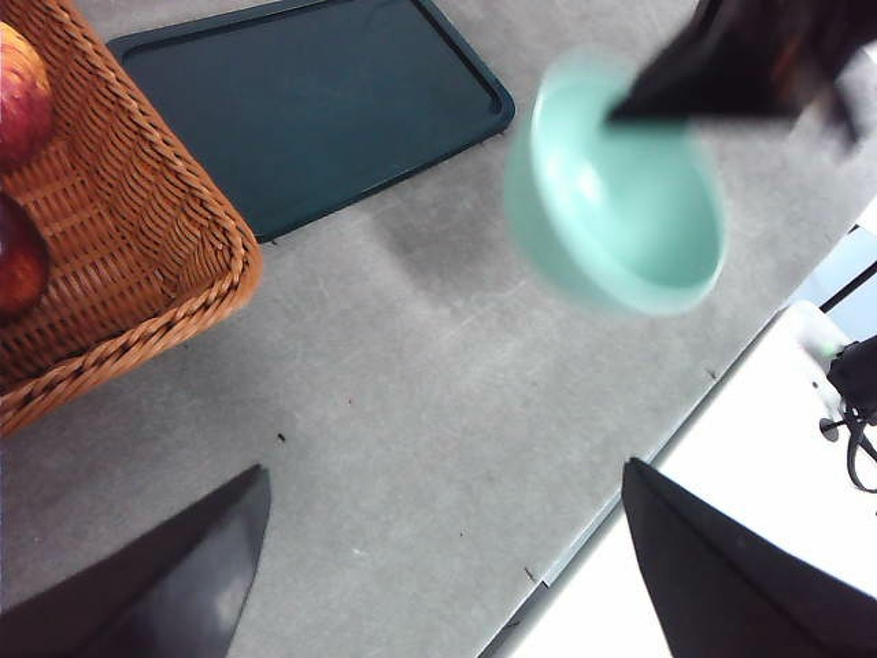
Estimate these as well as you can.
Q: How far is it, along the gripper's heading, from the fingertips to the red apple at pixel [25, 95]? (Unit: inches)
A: ~8.1 inches
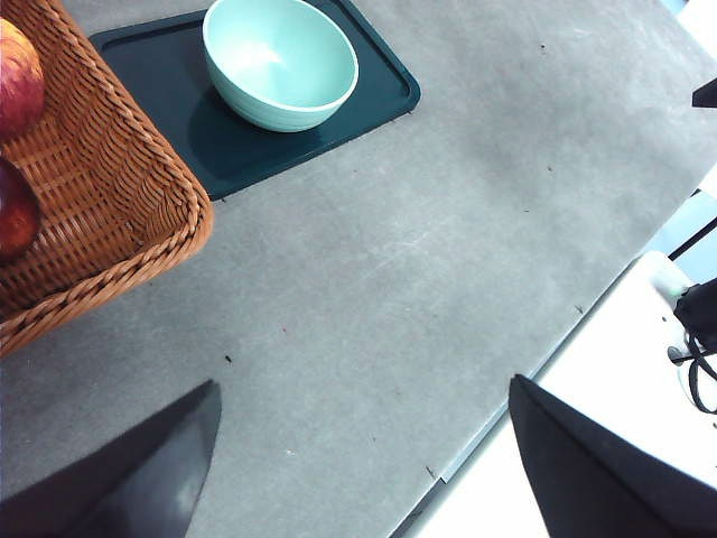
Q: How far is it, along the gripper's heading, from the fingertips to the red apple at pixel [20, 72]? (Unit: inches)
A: ~8.2 inches
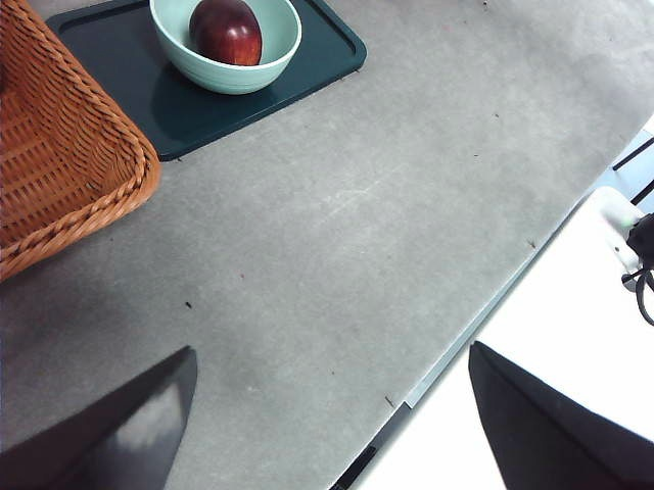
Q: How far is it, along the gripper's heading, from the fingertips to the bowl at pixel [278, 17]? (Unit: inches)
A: ~13.9 inches
